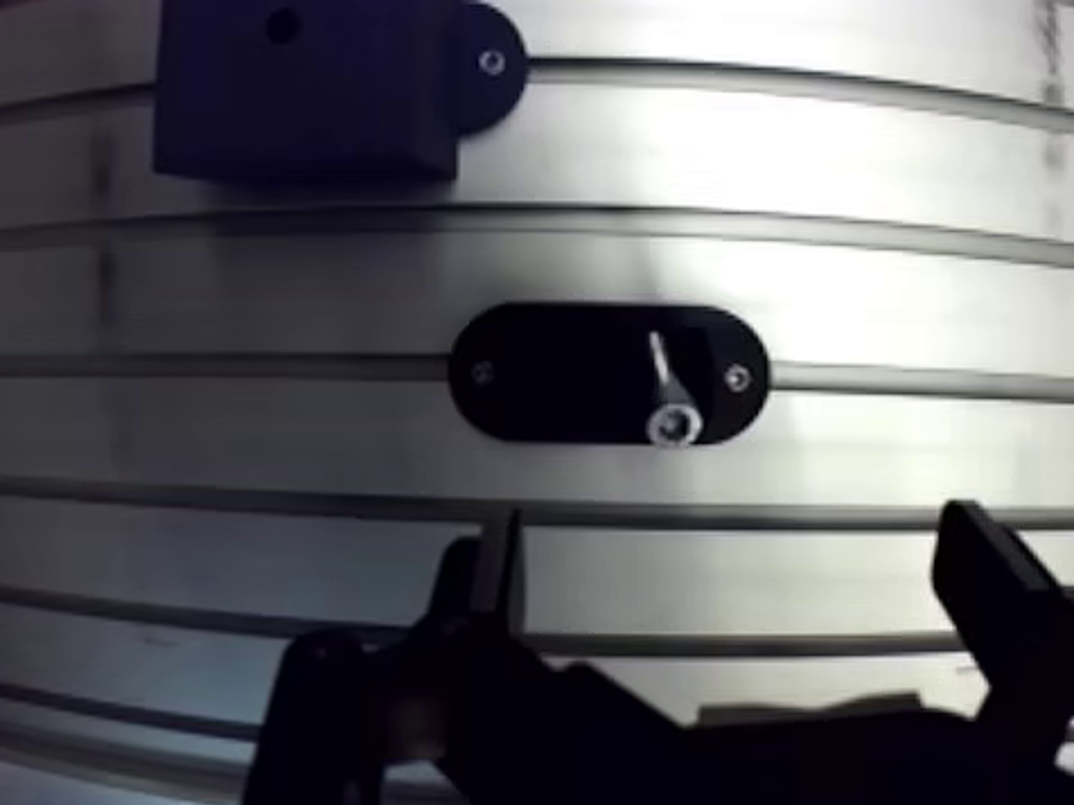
Judging from the image, the black oval plate is about one hundred four millimetres long.
Side to side, the width of the black oval plate is about forty-five millimetres.
Depth-wise, of the black oval plate and the dark blue block, the nearer is the dark blue block.
